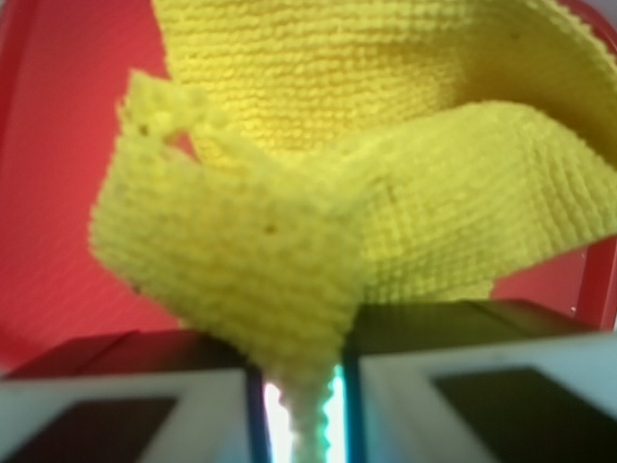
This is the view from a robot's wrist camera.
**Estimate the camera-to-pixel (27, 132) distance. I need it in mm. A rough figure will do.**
about 224 millimeters

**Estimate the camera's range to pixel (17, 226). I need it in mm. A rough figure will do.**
about 223 millimeters

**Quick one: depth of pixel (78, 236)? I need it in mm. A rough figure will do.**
about 222 millimeters

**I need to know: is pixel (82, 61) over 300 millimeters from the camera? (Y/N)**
N

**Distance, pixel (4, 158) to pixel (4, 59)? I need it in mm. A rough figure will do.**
about 69 millimeters

